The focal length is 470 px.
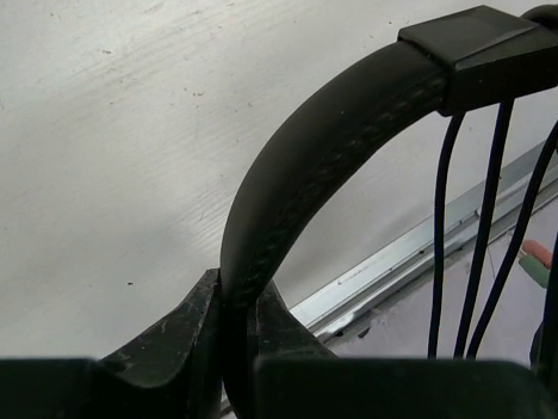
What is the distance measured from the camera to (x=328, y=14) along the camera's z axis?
1.013 ft

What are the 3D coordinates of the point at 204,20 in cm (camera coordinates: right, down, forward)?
(-4.5, -11.4, 28.5)

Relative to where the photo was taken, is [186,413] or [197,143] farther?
[197,143]

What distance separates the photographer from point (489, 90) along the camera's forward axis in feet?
0.310

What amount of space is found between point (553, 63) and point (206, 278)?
0.097 meters

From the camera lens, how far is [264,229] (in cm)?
10.0

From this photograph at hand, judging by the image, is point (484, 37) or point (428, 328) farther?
point (428, 328)

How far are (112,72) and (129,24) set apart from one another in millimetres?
29

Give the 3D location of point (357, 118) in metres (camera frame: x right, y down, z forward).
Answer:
(0.015, -0.018, 0.093)

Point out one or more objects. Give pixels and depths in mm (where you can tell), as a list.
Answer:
- headband (326, 154): 95 mm
- cord strands (487, 214)

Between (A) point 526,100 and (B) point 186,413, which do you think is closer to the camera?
(B) point 186,413

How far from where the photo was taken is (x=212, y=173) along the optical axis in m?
0.298

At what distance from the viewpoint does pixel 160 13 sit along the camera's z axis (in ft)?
0.907

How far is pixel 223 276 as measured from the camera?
0.113 m

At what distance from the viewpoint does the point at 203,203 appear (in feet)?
0.979

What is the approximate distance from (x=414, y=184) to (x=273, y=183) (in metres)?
0.263

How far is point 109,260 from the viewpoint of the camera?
11.18 inches

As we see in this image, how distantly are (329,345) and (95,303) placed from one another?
0.544 feet
